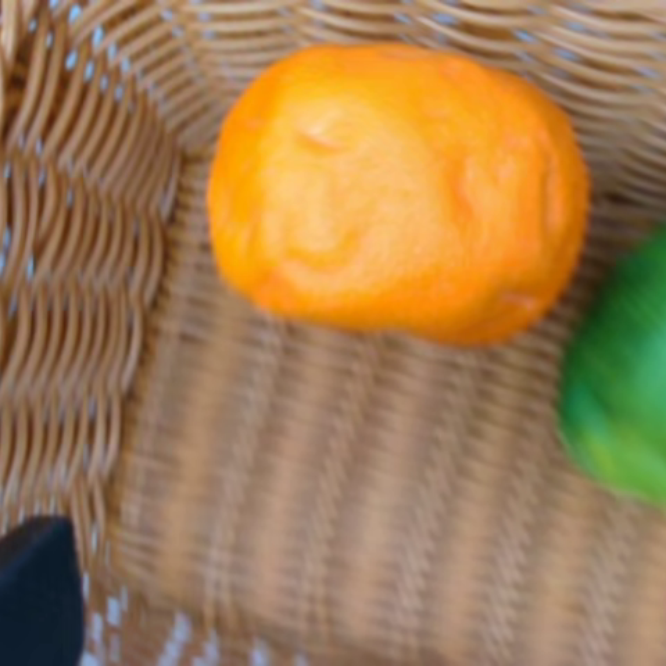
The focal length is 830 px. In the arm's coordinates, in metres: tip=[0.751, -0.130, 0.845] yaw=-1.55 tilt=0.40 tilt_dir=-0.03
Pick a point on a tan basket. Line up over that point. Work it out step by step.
Tan basket: pixel (283, 491)
Going straight down, the gripper lands at: (355, 450)
Error right in the picture ~ -0.020 m
Error up in the picture ~ -0.013 m
Picture right, in the arm's axes = (cos(yaw), sin(yaw)) = (cos(-1.55), sin(-1.55)) = (0.021, -1.000)
Picture up, in the arm's axes = (-sin(yaw), cos(yaw)) = (1.000, 0.021)
Move = error right * picture right + error up * picture up = -0.020 * (0.021, -1.000) + (-0.013) * (1.000, 0.021) = (-0.013, 0.020) m
Goal = tip + move = (0.751, -0.130) + (-0.013, 0.020) = (0.738, -0.110) m
Length of the move = sqrt((-0.013)**2 + 0.020**2) = 0.024 m
Lined up before moving (within 0.02 m)? 0.024 >= 0.02, so no
